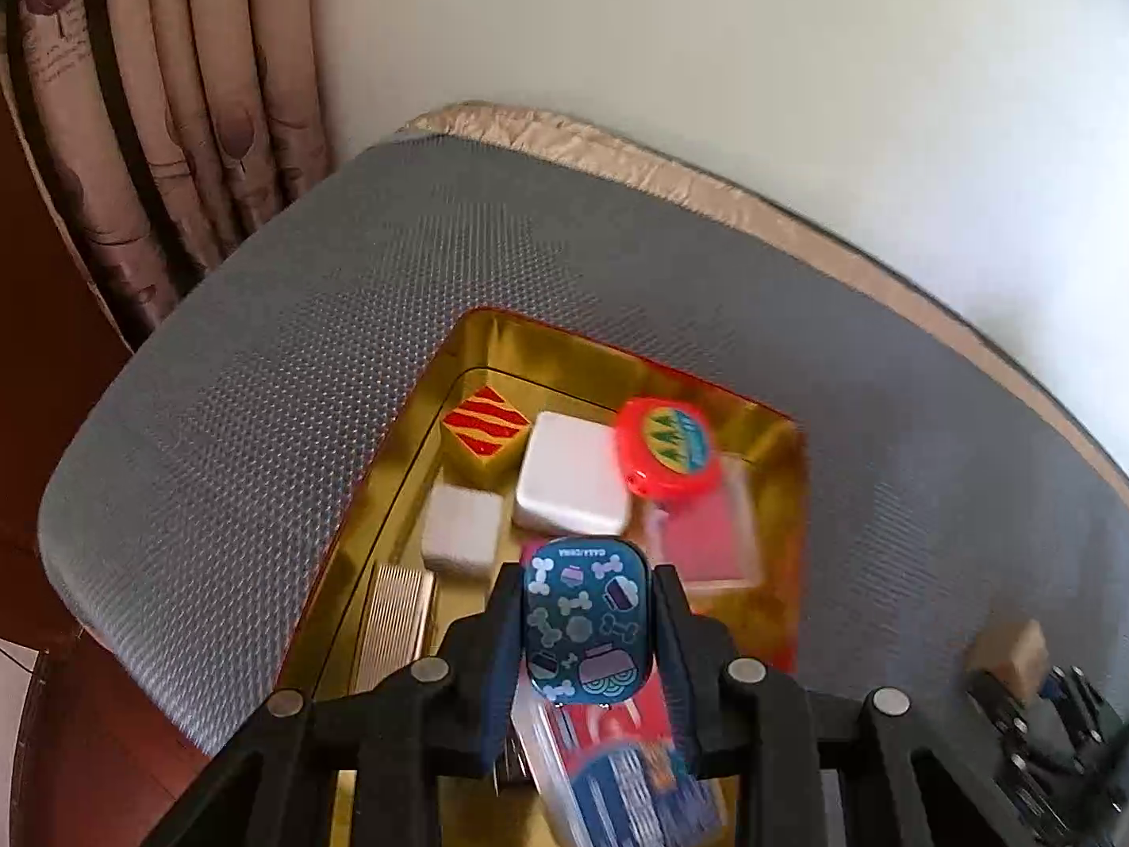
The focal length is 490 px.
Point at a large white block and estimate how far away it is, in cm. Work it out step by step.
Pixel: (570, 484)
Edge pixels: (521, 467), (630, 492)
Apparent size = sqrt((630 - 521)^2 + (492 - 467)^2) = 112 px
True size: about 4.9 cm
Depth = focal length * true size / apparent size = 490 * 4.9 / 112 = 21.4 cm
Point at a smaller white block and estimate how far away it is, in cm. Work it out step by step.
Pixel: (462, 530)
Edge pixels: (454, 573), (467, 489)
Apparent size = sqrt((467 - 454)^2 + (573 - 489)^2) = 85 px
True size: about 3.5 cm
Depth = focal length * true size / apparent size = 490 * 3.5 / 85 = 20.2 cm
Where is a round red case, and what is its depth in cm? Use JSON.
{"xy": [667, 447], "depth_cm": 21.0}
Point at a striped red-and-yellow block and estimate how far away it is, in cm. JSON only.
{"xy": [486, 425], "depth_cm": 21.2}
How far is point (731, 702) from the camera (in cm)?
7.1
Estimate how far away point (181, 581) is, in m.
0.178
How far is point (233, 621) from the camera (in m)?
0.177
